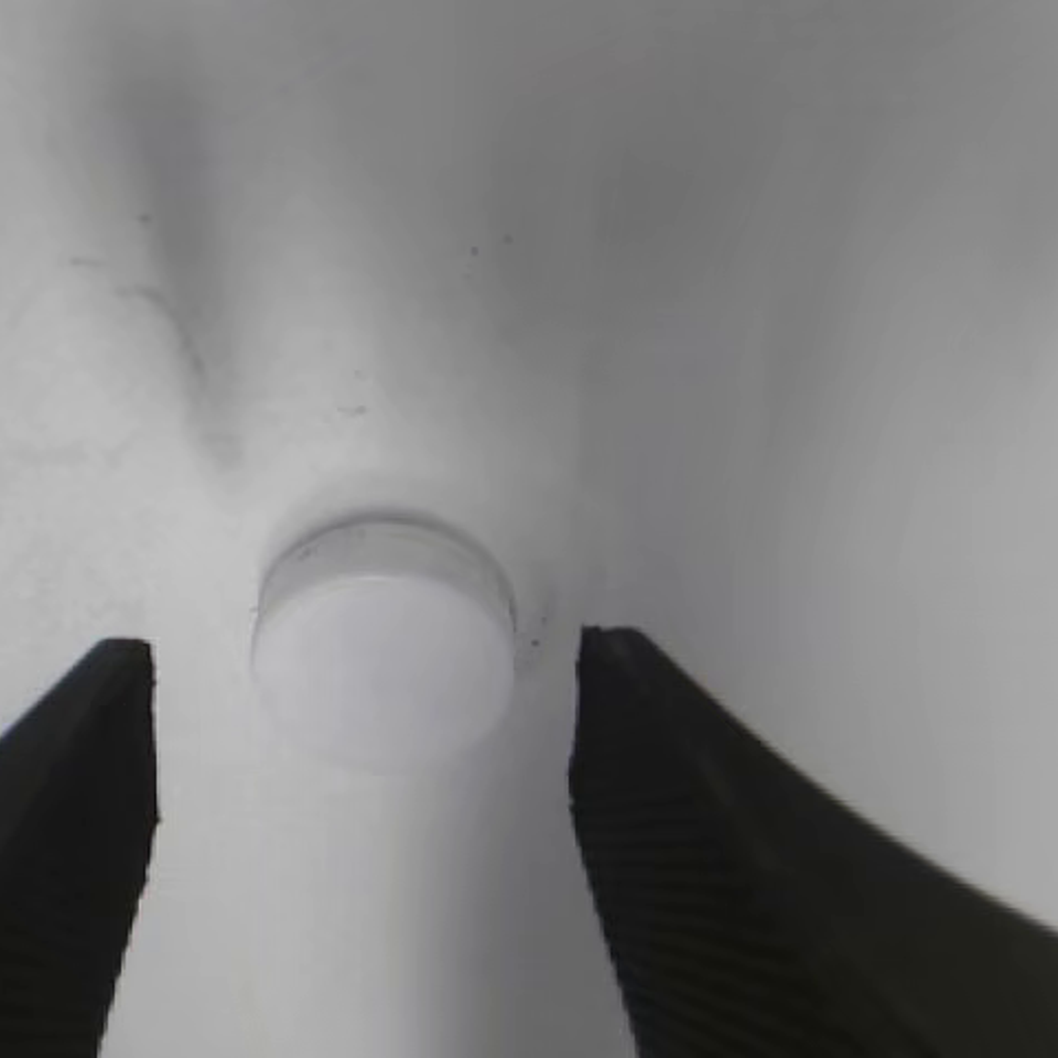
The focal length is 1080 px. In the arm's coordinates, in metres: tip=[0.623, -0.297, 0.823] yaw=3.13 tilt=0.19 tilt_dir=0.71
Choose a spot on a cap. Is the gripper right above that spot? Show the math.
Cap: at (384, 642)
Spot straight below the gripper: (398, 542)
Offset right in the image ≈ -0.001 m
Offset up in the image ≈ -0.015 m
Image right, in the arm's axes = (cos(yaw), sin(yaw)) = (cos(3.13), sin(3.13)) = (-1.000, 0.012)
Image up, in the arm's axes = (-sin(yaw), cos(yaw)) = (-0.012, -1.000)
Move = offset right × image right + offset up × image up = -0.001 × (-1.000, 0.012) + (-0.015) × (-0.012, -1.000) = (0.001, 0.015) m
New position = tip + move = (0.623, -0.297) + (0.001, 0.015) = (0.624, -0.282) m
Distance to move = √(0.001² + 0.015²) = 0.015 m
Lined up (within 0.02 m)? 0.015 < 0.02, so yes
